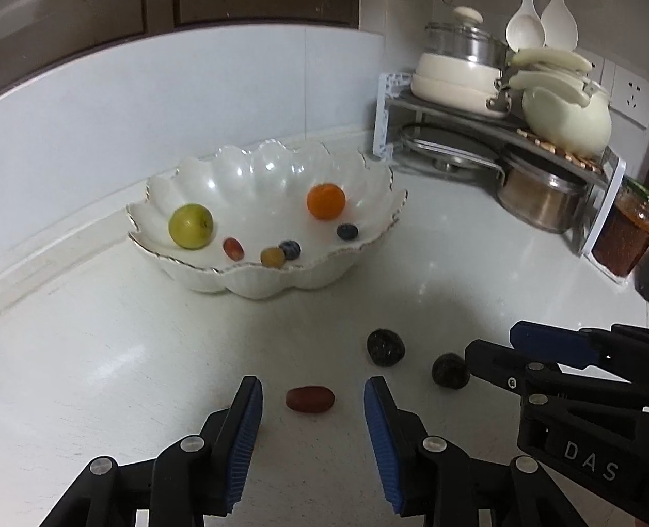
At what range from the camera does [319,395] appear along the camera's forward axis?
19.5 centimetres

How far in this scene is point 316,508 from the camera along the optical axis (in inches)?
5.71

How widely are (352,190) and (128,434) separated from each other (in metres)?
0.344

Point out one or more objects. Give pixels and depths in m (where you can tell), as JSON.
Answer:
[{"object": "red grape", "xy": [309, 399], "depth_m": 0.193}, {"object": "green fruit", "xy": [190, 226], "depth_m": 0.299}, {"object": "jar", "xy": [627, 230]}, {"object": "white scalloped bowl", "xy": [371, 171], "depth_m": 0.369}]

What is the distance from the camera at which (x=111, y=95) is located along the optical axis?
270 mm

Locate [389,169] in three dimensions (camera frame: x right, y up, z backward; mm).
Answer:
(73, 108, -345)

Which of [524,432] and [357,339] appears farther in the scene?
[357,339]

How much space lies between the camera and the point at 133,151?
1.076 feet

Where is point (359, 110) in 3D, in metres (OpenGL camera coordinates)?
(0.066, 0.290, -0.548)

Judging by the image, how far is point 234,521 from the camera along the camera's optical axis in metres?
0.135

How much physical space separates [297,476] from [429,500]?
0.135 m

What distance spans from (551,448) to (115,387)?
27.3 centimetres

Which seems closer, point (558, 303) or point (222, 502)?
point (222, 502)

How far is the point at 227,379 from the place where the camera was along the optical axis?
21.5 centimetres

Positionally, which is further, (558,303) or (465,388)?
(558,303)

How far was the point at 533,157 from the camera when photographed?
0.383 meters

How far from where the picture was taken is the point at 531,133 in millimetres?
387

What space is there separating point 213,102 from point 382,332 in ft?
1.175
